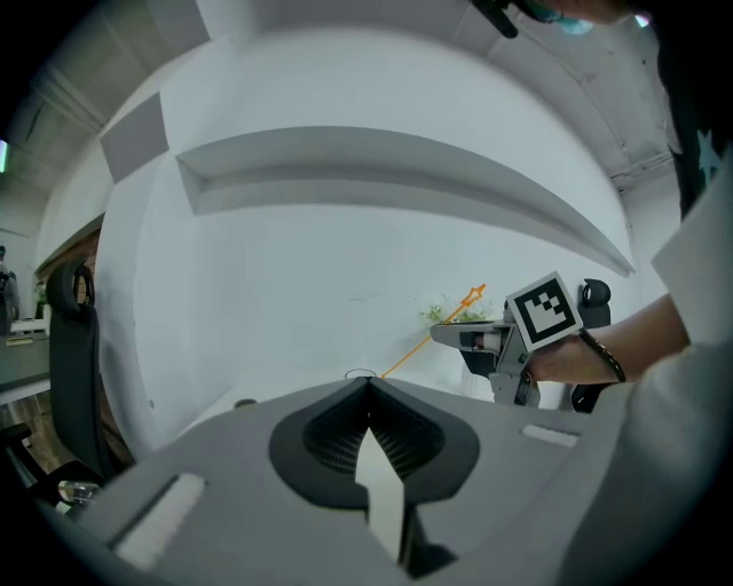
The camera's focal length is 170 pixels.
<question>Camera-to-spot at (300, 298) range in centimetres?</question>
<answer>Approx. 46.7 cm</answer>
<question>Quick sanity check: the spot at (418, 329) more than 20 cm out from the camera?</question>
<answer>Yes</answer>
<question>depth from camera for the spot at (401, 210)
[centimetres]</question>
<answer>Approx. 51.6 cm</answer>
<question>depth of the spot at (393, 252)
[centimetres]</question>
<answer>Approx. 50.7 cm</answer>
<question>Estimate, in the real 3D scene, the distance from the spot at (300, 298) to the spot at (355, 158). [centimetres]</question>
<answer>Approx. 46.4 cm</answer>
<question>Checking: how far is the spot at (226, 278) from my camera right now in centimetres?</question>
<answer>Approx. 43.9 cm</answer>
<question>If you measured straight from the spot at (322, 181) to the spot at (418, 329) with a ruler, what would you get in centimetres?</question>
<answer>Approx. 55.4 cm</answer>
<question>Is distance camera to the spot at (355, 158) smaller than 70 cm?</question>
<answer>Yes</answer>
